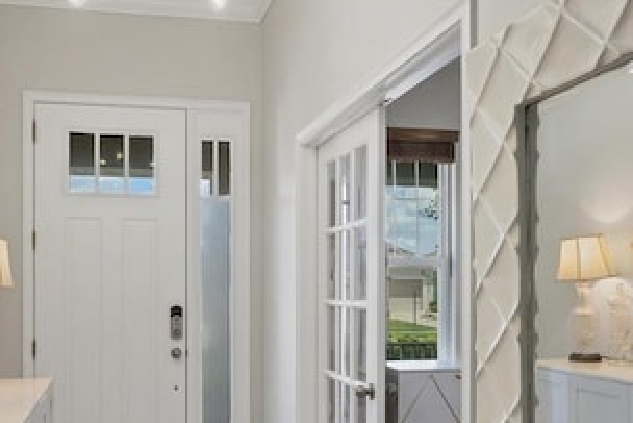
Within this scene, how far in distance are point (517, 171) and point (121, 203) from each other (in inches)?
112

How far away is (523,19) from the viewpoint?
157 cm

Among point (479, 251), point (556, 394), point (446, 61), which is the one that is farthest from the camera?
point (446, 61)

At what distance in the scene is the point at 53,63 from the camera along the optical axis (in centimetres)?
387

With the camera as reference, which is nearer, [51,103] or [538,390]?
[538,390]

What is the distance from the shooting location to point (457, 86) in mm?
4682

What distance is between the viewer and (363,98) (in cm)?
264

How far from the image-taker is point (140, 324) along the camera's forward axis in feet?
12.6

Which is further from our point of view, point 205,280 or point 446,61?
point 205,280

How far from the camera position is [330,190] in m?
3.26

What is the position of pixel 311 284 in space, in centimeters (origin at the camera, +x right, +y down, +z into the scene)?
(-3, 37, 330)

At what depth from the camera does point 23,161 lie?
3740mm

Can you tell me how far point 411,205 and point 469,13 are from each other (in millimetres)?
2897

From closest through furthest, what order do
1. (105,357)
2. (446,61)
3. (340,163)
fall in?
1. (446,61)
2. (340,163)
3. (105,357)

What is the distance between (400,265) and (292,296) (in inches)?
56.3

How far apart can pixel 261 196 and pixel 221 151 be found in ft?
1.25

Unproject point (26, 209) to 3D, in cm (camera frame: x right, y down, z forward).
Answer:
(-169, -1, 370)

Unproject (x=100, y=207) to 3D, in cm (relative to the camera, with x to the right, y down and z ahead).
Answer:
(-130, -2, 386)

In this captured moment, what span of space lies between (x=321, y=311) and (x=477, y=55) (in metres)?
1.77

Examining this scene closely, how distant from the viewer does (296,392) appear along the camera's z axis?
3.26 metres

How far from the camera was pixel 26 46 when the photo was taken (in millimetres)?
3841

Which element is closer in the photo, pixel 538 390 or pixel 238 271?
pixel 538 390

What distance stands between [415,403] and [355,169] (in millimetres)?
1814
